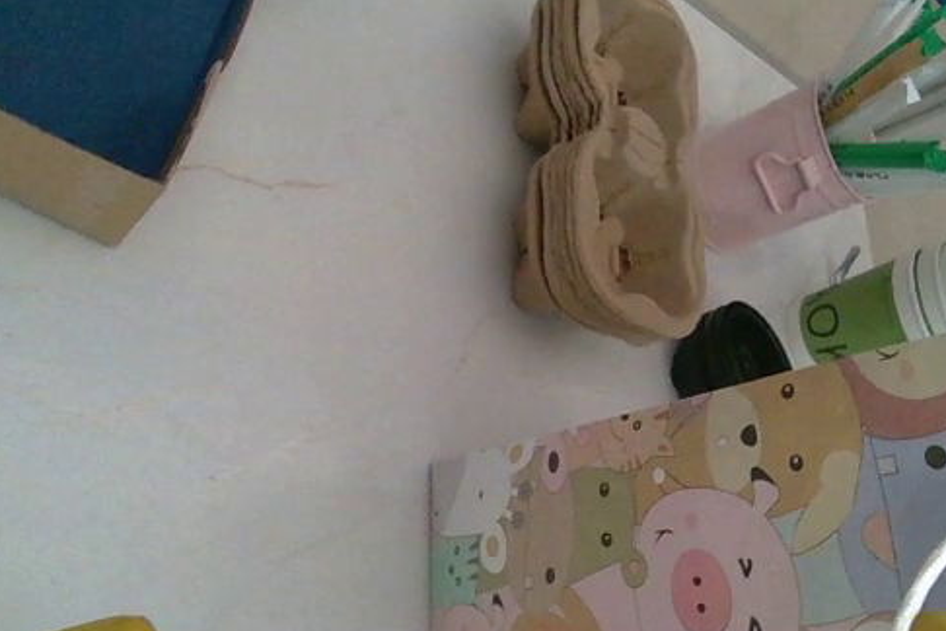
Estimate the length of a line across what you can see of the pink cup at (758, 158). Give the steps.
True size ≈ 8.2 cm
Edge pixels: (743, 120), (787, 228)
Size in the image = √((787 - 743)² + (228 - 120)²) = 117 px
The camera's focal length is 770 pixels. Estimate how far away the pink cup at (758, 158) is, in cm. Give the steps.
Distance = focal length · true size / size in the image = 770 · 8.2 / 117 = 54.0 cm
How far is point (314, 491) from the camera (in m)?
0.325
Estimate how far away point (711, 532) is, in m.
0.238
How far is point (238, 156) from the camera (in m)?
0.334
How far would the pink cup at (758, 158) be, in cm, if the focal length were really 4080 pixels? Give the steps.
Distance = focal length · true size / size in the image = 4080 · 8.2 / 117 = 285.9 cm
